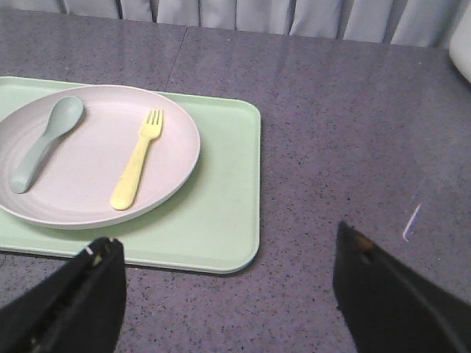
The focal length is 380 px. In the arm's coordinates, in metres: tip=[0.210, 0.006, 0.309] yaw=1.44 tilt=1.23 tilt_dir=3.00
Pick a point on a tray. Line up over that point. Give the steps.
Tray: at (205, 230)
Going straight down, the gripper lands: below the picture
Gap right in the picture: about -0.014 m
Gap up in the picture: about 0.169 m
Picture right, in the arm's axes = (cos(yaw), sin(yaw)) = (cos(1.44), sin(1.44)) = (0.130, 0.991)
Picture up, in the arm's axes = (-sin(yaw), cos(yaw)) = (-0.991, 0.130)
Move = gap right * picture right + gap up * picture up = -0.014 * (0.130, 0.991) + 0.169 * (-0.991, 0.130) = (-0.169, 0.008) m
New position = tip + move = (0.210, 0.006) + (-0.169, 0.008) = (0.041, 0.014) m
Length of the move = sqrt((-0.169)^2 + 0.008^2) = 0.169 m
Lined up before moving (within 0.02 m)? 0.169 >= 0.02, so no
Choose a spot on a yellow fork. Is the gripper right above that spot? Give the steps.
Yellow fork: at (125, 189)
Going straight down, the gripper lands: below the picture
Gap right in the picture: about -0.098 m
Gap up in the picture: about 0.213 m
Picture right, in the arm's axes = (cos(yaw), sin(yaw)) = (cos(1.44), sin(1.44)) = (0.130, 0.991)
Picture up, in the arm's axes = (-sin(yaw), cos(yaw)) = (-0.991, 0.130)
Move = gap right * picture right + gap up * picture up = -0.098 * (0.130, 0.991) + 0.213 * (-0.991, 0.130) = (-0.224, -0.069) m
New position = tip + move = (0.210, 0.006) + (-0.224, -0.069) = (-0.014, -0.063) m
Length of the move = sqrt((-0.224)^2 + (-0.069)^2) = 0.234 m
Lined up (within 0.02 m)? 0.234 >= 0.02, so no
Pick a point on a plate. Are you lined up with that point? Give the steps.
Plate: at (68, 196)
Going straight down, the gripper lands: below the picture
Gap right in the picture: about -0.153 m
Gap up in the picture: about 0.205 m
Picture right, in the arm's axes = (cos(yaw), sin(yaw)) = (cos(1.44), sin(1.44)) = (0.130, 0.991)
Picture up, in the arm's axes = (-sin(yaw), cos(yaw)) = (-0.991, 0.130)
Move = gap right * picture right + gap up * picture up = -0.153 * (0.130, 0.991) + 0.205 * (-0.991, 0.130) = (-0.223, -0.125) m
New position = tip + move = (0.210, 0.006) + (-0.223, -0.125) = (-0.013, -0.119) m
Length of the move = sqrt((-0.223)^2 + (-0.125)^2) = 0.256 m
Lined up (within 0.02 m)? 0.256 >= 0.02, so no
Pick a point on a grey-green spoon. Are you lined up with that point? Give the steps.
Grey-green spoon: at (67, 111)
Going straight down, the gripper lands: below the picture
Gap right in the picture: about -0.185 m
Gap up in the picture: about 0.324 m
Picture right, in the arm's axes = (cos(yaw), sin(yaw)) = (cos(1.44), sin(1.44)) = (0.130, 0.991)
Picture up, in the arm's axes = (-sin(yaw), cos(yaw)) = (-0.991, 0.130)
Move = gap right * picture right + gap up * picture up = -0.185 * (0.130, 0.991) + 0.324 * (-0.991, 0.130) = (-0.345, -0.141) m
New position = tip + move = (0.210, 0.006) + (-0.345, -0.141) = (-0.135, -0.135) m
Length of the move = sqrt((-0.345)^2 + (-0.141)^2) = 0.373 m
Lined up (within 0.02 m)? 0.373 >= 0.02, so no
